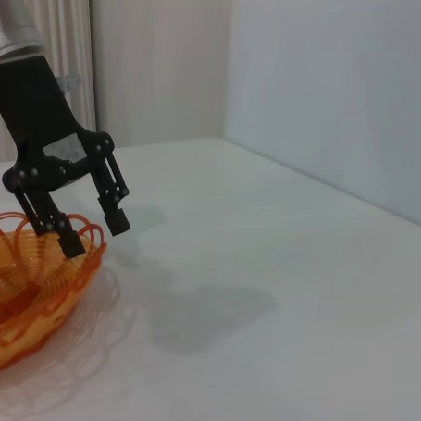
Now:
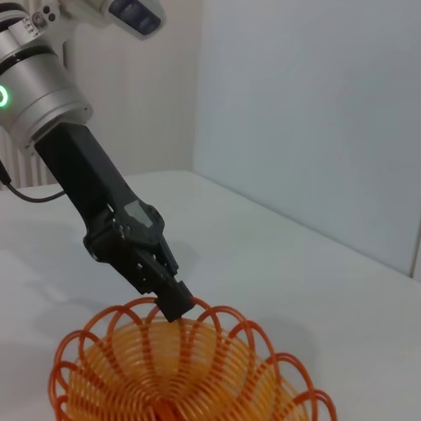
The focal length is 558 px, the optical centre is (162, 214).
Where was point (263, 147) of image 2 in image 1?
[295, 110]
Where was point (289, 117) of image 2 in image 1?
[321, 79]
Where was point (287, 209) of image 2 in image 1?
[319, 172]
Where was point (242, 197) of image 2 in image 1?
[273, 162]
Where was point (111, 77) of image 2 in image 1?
[138, 47]
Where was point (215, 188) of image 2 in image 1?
[245, 153]
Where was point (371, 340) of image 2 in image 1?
[405, 293]
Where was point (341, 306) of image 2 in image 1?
[375, 262]
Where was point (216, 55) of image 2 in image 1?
[247, 19]
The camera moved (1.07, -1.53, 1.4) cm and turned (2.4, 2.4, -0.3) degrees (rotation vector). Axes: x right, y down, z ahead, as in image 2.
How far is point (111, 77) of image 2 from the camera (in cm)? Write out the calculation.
In image 1: (138, 47)
Lens distortion: small
Corrected for the turn = (138, 47) rotated by (-2.4, -2.4, 0.3) degrees = (116, 72)
Parallax in x = 116 - 111 = 5 px, too small to triangulate
Depth by eye ≈ 128.0 cm
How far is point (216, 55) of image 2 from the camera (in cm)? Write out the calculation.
In image 1: (247, 19)
Lens distortion: small
Corrected for the turn = (247, 19) rotated by (-2.4, -2.4, 0.3) degrees = (223, 46)
Parallax in y = 46 - 55 = -9 px, too small to triangulate
Depth by eye ≈ 73.4 cm
